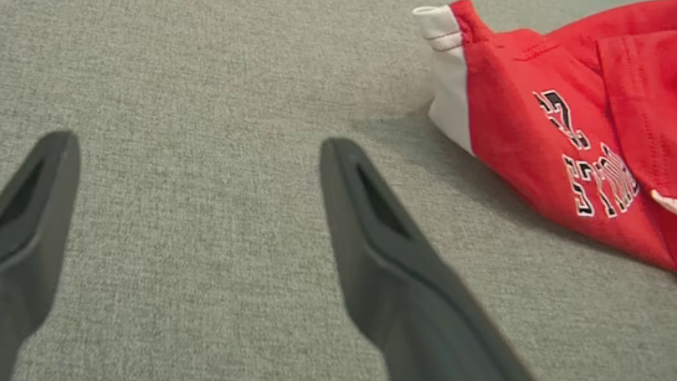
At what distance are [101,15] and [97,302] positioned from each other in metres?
0.15

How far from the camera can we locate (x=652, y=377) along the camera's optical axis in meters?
0.26

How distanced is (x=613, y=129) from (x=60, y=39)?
0.26 m

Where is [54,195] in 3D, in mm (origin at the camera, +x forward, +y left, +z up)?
(81, 40, -1)

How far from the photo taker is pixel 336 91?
29.0cm

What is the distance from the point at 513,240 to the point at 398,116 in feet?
0.24

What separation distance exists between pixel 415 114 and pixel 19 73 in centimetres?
18.2

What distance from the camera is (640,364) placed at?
259mm

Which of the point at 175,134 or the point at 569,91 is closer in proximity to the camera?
the point at 175,134

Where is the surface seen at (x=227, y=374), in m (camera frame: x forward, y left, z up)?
(0.188, 0.034, -0.056)

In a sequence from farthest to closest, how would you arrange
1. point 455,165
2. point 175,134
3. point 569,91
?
point 569,91, point 455,165, point 175,134

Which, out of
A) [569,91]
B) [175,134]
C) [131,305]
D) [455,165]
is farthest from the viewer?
[569,91]

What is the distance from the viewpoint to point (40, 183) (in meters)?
0.08

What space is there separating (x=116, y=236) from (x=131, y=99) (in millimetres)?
67

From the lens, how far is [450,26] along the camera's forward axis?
0.791ft

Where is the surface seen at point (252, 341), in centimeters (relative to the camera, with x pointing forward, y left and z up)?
(19.7, 2.7, -4.8)

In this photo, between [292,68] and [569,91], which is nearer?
[292,68]

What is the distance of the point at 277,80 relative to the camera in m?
0.28

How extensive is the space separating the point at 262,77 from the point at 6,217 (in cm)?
20.8

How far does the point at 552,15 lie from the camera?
1.502 ft

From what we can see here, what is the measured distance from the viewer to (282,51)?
296mm

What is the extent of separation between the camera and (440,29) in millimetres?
242
